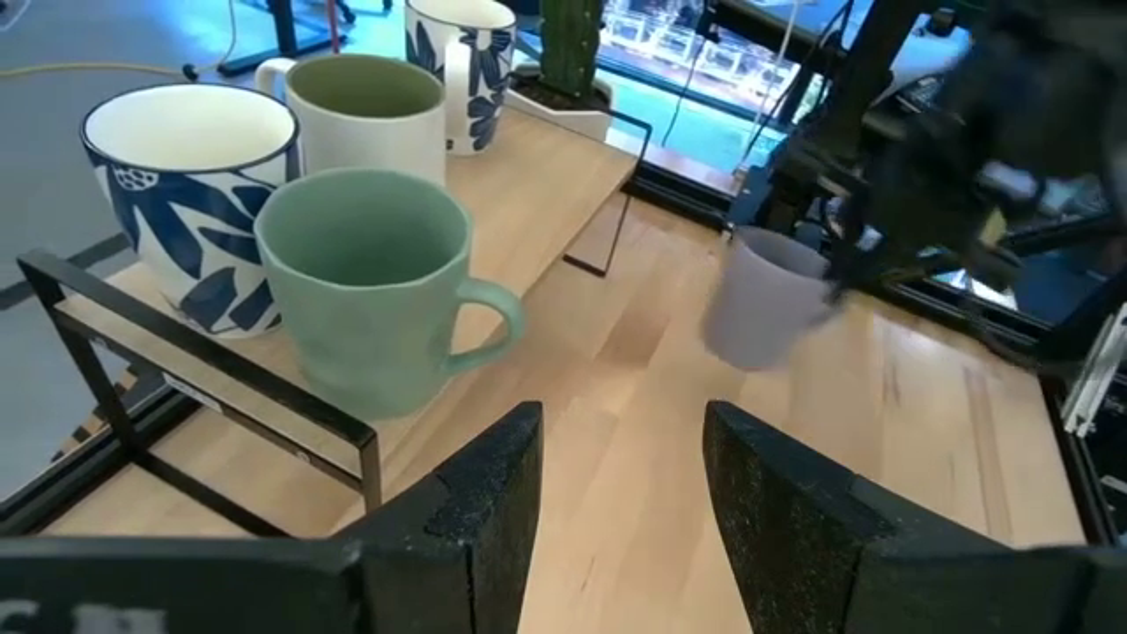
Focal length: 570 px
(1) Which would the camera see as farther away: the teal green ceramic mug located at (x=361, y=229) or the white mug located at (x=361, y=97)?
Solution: Looks like the white mug.
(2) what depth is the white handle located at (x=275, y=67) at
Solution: I'd estimate 355 millimeters.
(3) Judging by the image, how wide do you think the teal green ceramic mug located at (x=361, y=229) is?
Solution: Roughly 90 millimeters.
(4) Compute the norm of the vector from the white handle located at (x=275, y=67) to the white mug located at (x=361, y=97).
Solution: Around 53 millimeters.
